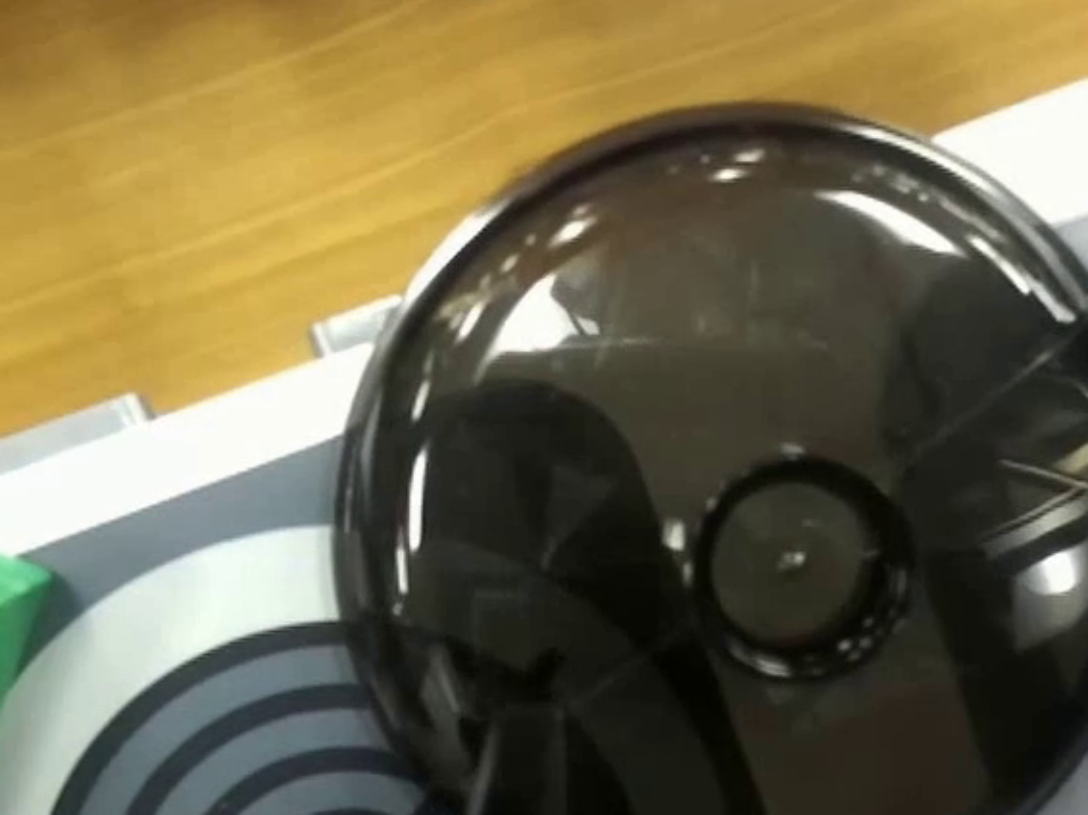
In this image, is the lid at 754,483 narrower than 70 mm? no
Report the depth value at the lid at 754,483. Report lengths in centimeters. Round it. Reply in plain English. Looking through the camera, the lid at 754,483 is about 19 cm away.
